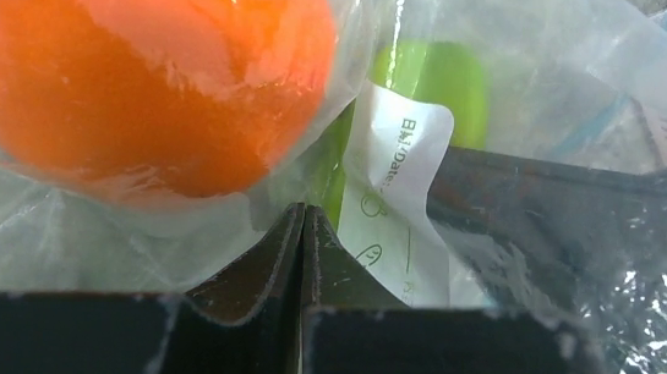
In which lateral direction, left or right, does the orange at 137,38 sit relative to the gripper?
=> Going by the photo, left.
